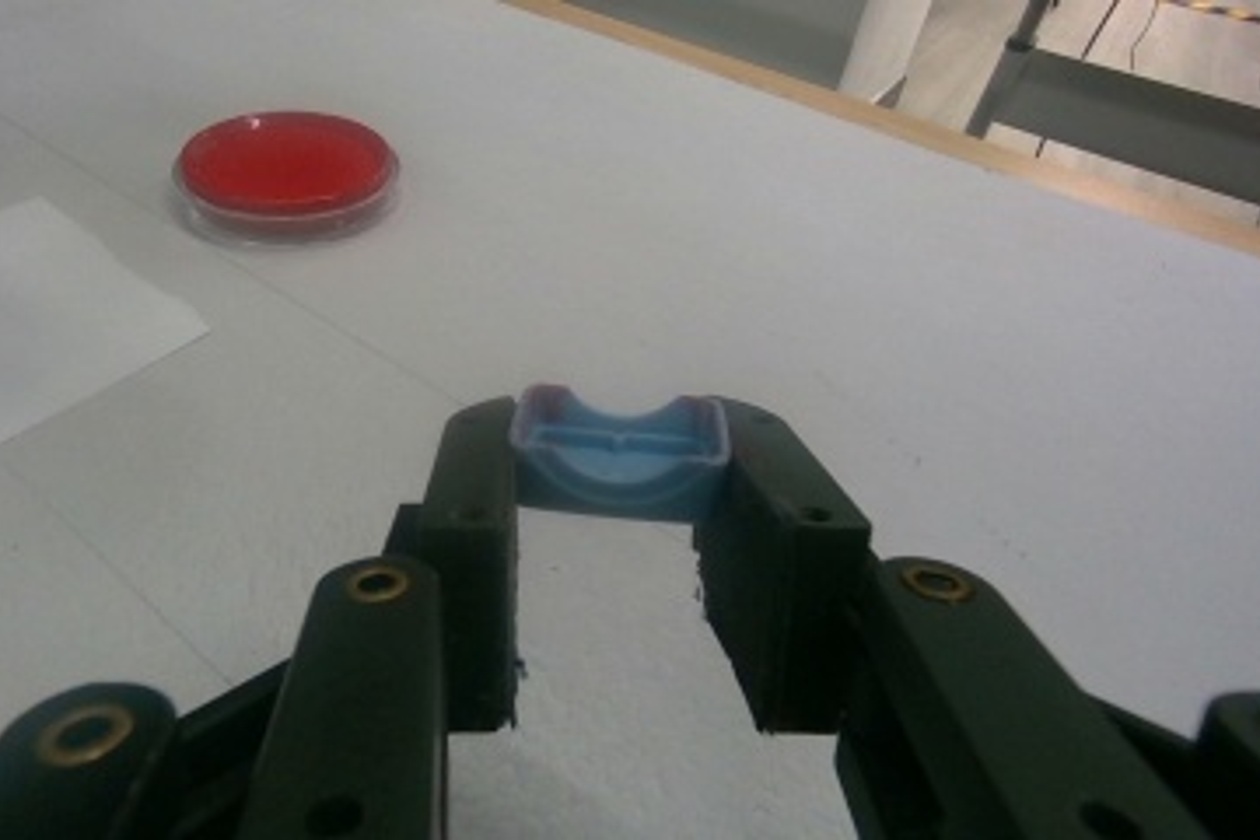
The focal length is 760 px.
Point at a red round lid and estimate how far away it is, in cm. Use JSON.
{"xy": [288, 162], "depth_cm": 27.8}
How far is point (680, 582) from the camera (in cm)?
17.8
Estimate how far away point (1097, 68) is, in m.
1.312
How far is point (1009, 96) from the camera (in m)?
1.400
